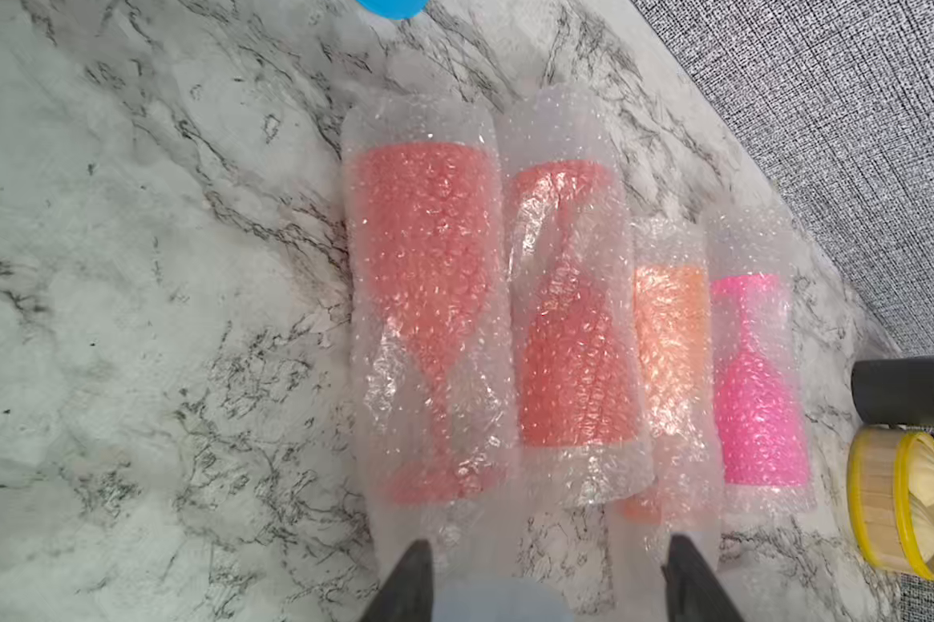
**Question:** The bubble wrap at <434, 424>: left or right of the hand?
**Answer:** left

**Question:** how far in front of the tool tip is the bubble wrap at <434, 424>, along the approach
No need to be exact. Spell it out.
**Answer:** one hundred forty-one millimetres

